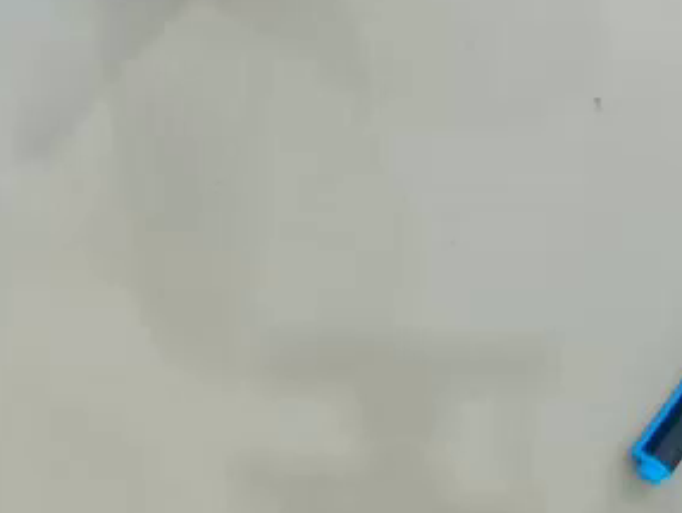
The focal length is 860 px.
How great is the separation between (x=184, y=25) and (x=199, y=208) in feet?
0.201

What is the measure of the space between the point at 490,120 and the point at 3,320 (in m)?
0.161

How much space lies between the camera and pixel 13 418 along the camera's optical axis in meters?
0.249

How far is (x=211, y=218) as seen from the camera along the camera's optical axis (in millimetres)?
257

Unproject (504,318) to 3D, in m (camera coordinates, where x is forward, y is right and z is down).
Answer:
(0.247, 0.047, 0.018)

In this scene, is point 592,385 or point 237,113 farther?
point 237,113

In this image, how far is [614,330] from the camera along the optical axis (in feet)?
0.803

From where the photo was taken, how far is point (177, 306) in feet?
0.830

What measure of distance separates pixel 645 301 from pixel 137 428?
155 millimetres

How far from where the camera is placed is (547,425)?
0.789 feet

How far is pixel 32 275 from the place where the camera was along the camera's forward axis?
0.257 metres

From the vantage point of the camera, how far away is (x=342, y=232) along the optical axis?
0.834 ft

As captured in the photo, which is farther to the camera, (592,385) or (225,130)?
(225,130)

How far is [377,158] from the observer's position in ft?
0.847

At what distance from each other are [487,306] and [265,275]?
0.065 metres

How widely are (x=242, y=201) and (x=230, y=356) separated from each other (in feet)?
0.150

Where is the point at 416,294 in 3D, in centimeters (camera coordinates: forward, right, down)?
(25.0, 2.2, 1.1)

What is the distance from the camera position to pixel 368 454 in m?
0.242

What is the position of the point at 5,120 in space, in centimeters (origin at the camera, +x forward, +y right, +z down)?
(26.7, -11.0, -4.5)
